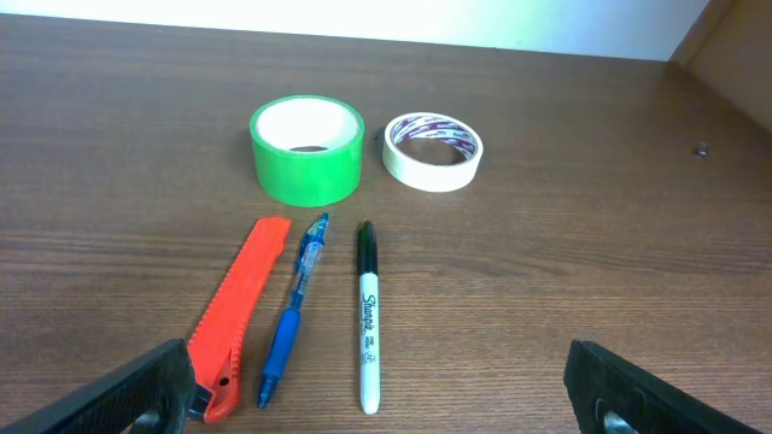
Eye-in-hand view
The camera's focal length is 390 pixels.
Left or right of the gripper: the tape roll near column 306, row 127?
Left
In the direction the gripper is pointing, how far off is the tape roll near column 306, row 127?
287 mm
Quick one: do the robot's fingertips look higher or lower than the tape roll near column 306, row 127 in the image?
Lower
